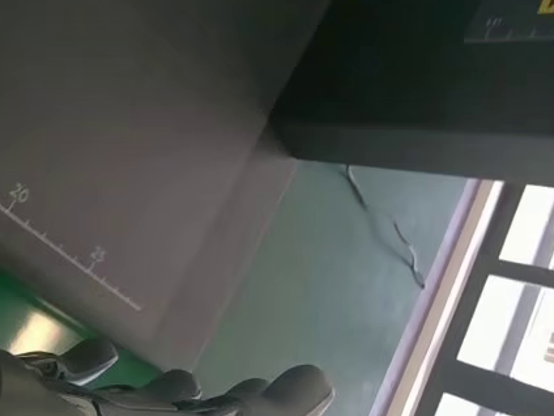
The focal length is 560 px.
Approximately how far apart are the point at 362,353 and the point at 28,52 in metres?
0.337

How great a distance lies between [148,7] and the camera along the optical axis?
18.3 centimetres

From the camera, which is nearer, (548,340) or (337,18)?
(337,18)

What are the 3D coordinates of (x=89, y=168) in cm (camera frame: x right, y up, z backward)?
(-6.0, 1.3, -17.4)

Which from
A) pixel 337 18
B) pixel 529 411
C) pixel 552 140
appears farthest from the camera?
pixel 529 411

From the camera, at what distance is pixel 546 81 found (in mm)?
190

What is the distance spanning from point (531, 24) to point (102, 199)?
0.153 meters

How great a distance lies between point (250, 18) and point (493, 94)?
3.60 inches

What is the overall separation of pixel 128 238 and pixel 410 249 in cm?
30.5

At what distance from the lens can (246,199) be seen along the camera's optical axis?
240 millimetres

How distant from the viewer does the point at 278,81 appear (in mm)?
243

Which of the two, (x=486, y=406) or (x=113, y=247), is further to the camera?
(x=486, y=406)

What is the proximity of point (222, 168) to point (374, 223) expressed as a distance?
19.2 centimetres

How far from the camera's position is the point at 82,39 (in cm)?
16.4

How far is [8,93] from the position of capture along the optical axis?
14.8 cm

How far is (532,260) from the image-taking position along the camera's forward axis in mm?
1943

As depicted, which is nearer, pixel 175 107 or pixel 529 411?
pixel 175 107

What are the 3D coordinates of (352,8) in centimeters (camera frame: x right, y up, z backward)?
(3.0, 8.5, -25.4)

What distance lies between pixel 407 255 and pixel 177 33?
30.6 centimetres

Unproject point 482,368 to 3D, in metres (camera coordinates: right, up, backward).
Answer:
(0.658, -0.526, -1.943)

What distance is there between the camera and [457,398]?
1.918m

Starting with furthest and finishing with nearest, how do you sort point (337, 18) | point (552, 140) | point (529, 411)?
point (529, 411) > point (337, 18) > point (552, 140)

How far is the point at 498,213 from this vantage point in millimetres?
1924
